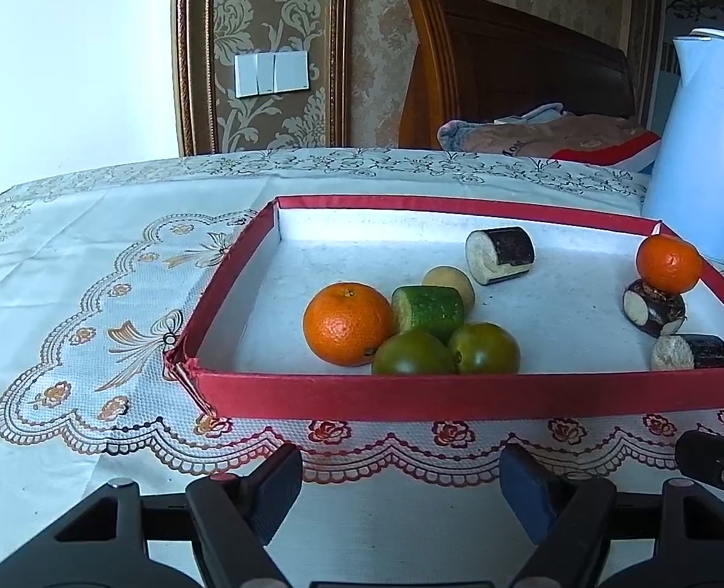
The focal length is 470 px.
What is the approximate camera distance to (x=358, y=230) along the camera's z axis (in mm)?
349

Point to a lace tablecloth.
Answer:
[69,275]

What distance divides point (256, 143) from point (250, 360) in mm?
816

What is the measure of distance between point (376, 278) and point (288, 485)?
0.20 meters

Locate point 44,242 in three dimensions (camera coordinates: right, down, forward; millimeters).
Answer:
(-315, -59, 384)

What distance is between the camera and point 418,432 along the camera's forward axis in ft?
0.64

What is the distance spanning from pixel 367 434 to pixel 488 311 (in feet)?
0.39

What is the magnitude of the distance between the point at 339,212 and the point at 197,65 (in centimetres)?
65.0

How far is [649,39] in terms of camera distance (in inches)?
93.87

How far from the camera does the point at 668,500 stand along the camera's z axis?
0.07m

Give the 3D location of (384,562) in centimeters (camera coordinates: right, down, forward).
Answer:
(0.6, 9.1, 14.0)

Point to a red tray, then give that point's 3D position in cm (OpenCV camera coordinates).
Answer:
[488,395], at (5.1, 4.1, 18.3)

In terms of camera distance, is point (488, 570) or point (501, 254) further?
point (501, 254)

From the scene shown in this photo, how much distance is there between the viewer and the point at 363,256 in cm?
33.0

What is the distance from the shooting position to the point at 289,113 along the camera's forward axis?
3.195ft

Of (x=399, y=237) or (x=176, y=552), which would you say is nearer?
(x=176, y=552)

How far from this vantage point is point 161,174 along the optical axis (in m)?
0.56

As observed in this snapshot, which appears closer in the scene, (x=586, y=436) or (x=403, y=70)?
(x=586, y=436)

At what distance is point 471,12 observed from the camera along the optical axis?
3.910 feet
